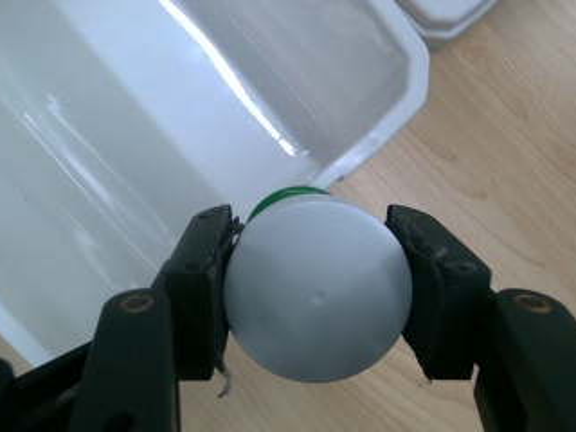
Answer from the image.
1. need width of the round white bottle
4.0 cm, roughly.
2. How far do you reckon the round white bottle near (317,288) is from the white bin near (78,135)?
roughly 23.1 cm
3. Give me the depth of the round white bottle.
Somewhere near 8.2 cm.
